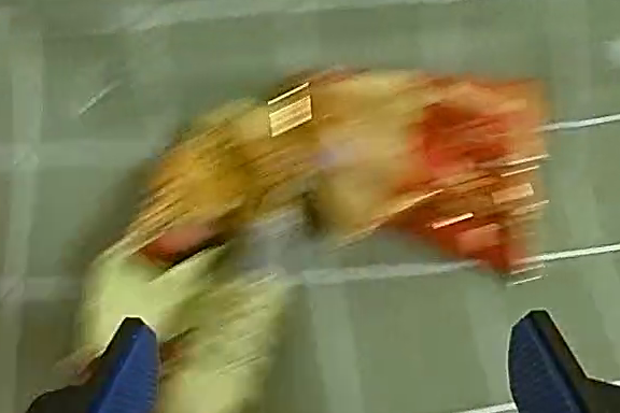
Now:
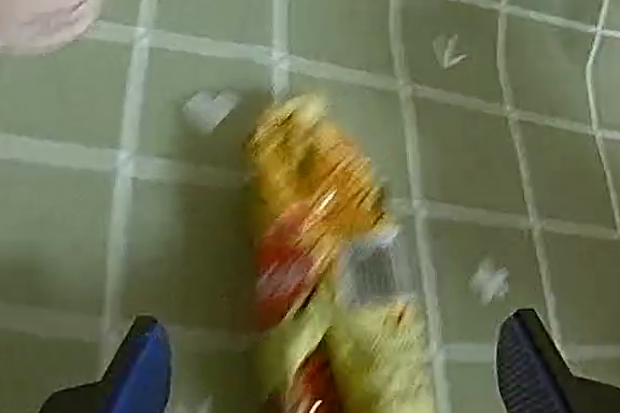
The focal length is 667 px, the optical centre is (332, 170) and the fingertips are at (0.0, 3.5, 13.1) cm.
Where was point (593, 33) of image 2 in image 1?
[568, 130]
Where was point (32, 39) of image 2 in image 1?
out of view
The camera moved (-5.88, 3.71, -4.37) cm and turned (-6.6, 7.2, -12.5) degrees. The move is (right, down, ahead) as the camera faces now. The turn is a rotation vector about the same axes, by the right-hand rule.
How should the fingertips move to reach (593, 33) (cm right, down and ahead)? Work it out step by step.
Same point in image 1: (568, 130)
Lens distortion: too large to triangulate
Depth ≈ 29.1 cm
Right of the camera ≈ 12.3 cm
Down from the camera ≈ -6.4 cm
Offset = (right, down, depth) - fingertips = (12.3, -6.4, 29.1) - (0.0, 3.5, 13.1) = (12.3, -9.9, 16.0) cm
Between the fingers? no
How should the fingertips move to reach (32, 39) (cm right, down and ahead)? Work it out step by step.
Same point in image 1: out of view, so can't triangulate
Depth ≈ 19.7 cm
Right of the camera ≈ -9.7 cm
Down from the camera ≈ -4.3 cm
Offset = (right, down, depth) - fingertips = (-9.7, -4.3, 19.7) - (0.0, 3.5, 13.1) = (-9.7, -7.8, 6.6) cm
Between the fingers? no
